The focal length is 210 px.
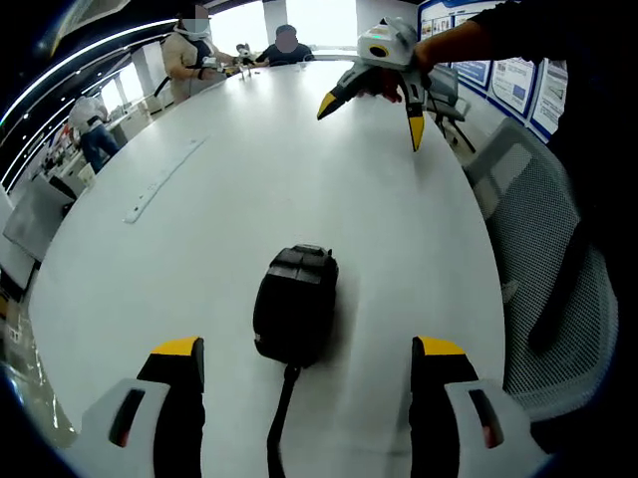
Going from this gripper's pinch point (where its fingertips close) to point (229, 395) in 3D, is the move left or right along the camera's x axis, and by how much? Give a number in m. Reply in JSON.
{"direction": "left", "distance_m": 0.082}

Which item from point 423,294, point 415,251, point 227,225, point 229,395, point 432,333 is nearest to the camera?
point 229,395

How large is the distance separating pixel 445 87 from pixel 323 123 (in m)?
2.636

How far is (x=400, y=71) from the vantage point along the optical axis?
20.9 centimetres

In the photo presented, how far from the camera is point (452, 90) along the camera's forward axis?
161.7 centimetres

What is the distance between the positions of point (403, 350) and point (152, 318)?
285 millimetres

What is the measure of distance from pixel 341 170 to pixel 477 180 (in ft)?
0.886

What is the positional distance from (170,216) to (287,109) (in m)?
0.430

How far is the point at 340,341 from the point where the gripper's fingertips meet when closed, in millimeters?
75

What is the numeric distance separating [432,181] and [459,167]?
102mm

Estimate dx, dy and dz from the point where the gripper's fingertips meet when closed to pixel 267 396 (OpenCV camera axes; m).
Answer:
(-0.045, 0.080, 0.034)

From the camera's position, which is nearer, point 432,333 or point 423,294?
point 432,333

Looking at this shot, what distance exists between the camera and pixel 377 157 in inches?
13.27

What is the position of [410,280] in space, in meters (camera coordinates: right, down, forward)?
(0.104, 0.041, 0.209)

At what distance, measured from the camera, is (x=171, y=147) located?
0.448 meters

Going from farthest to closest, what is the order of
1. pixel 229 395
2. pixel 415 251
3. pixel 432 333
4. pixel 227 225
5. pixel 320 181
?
pixel 320 181
pixel 227 225
pixel 415 251
pixel 432 333
pixel 229 395

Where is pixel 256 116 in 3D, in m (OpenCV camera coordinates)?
(-0.157, -0.349, 0.492)

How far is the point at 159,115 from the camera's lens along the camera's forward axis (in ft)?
10.550

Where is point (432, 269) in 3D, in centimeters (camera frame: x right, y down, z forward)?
(13.6, 3.1, 21.4)

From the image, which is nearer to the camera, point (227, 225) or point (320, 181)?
point (227, 225)

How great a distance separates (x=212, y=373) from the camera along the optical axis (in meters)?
0.160

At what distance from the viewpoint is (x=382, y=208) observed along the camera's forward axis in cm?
26.7

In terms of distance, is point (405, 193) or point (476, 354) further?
point (405, 193)

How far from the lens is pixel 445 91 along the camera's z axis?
1.722m

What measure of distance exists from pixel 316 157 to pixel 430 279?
10.27 inches

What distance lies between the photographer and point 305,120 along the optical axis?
442mm

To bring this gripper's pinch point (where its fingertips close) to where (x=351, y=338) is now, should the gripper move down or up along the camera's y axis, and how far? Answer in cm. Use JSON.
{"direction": "down", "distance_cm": 3.1}
